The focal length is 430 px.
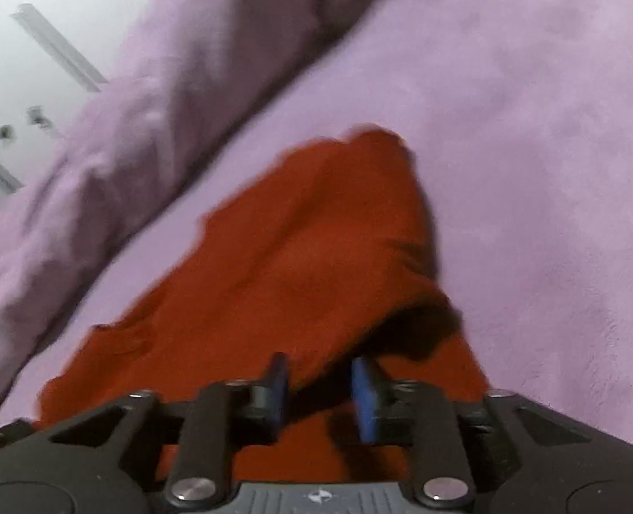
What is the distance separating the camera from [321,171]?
0.271m

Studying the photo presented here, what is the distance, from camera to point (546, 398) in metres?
0.121

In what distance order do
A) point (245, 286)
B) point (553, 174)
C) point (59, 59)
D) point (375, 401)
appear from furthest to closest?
point (59, 59), point (245, 286), point (553, 174), point (375, 401)

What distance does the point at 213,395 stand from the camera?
91 mm

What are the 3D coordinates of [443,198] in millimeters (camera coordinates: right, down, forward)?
(68, -32, 222)

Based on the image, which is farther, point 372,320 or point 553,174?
point 553,174

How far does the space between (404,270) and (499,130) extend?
12.1 cm

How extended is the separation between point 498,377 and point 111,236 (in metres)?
0.576

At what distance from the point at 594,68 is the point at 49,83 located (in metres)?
2.328

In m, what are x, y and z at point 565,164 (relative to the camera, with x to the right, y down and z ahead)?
(0.116, -0.044, 0.172)

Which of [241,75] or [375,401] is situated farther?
[241,75]

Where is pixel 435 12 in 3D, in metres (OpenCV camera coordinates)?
(0.123, -0.256, 0.382)

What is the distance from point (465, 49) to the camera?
298mm

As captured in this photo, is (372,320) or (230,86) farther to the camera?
(230,86)

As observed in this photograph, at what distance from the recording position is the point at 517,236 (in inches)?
6.73

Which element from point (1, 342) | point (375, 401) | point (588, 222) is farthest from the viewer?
point (1, 342)

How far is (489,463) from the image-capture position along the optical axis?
0.233 feet

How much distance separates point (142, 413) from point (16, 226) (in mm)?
1225

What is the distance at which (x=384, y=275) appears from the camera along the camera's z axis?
16.0 cm

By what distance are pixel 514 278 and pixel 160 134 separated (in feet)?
1.591

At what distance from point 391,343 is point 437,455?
90 mm

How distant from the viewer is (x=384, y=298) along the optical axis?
0.500 feet

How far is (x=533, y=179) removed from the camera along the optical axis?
182 mm
